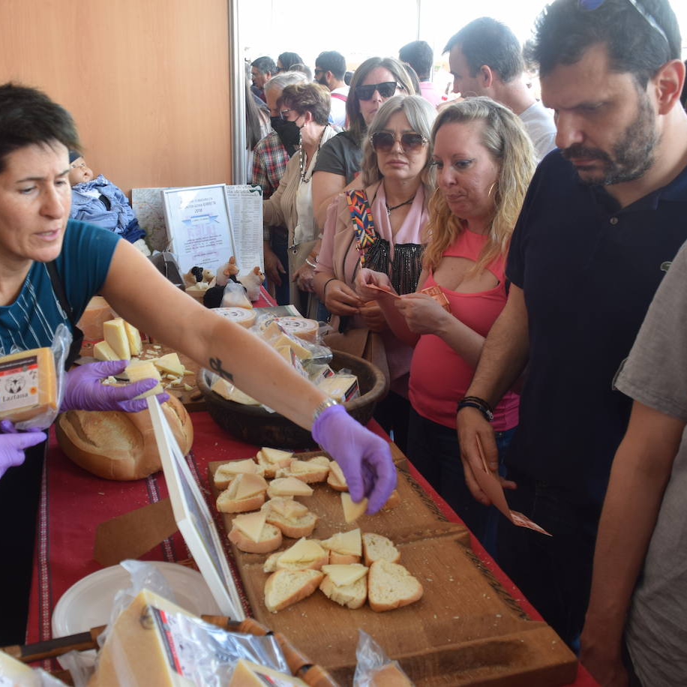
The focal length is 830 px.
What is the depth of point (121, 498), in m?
1.49
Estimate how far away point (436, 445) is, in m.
1.90
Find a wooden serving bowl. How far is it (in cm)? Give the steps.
Pixel: (284, 427)
Edges: (216, 424), (385, 386)
Apparent span = √((385 - 216)² + (424 - 386)²) = 173 px
Real span ≈ 33.8 cm
Distance from the camera = focal length × real span / apparent span = 830 × 33.8 / 173 = 162.2 cm
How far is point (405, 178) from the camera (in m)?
2.22
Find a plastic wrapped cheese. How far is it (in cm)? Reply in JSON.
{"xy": [13, 385], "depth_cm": 124.5}
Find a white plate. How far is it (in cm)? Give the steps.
Pixel: (116, 579)
Edges: (54, 607), (207, 585)
Apparent span = √((207 - 54)² + (607 - 585)²) = 155 px
Real span ≈ 21.8 cm
Distance from the camera = focal length × real span / apparent span = 830 × 21.8 / 155 = 116.7 cm
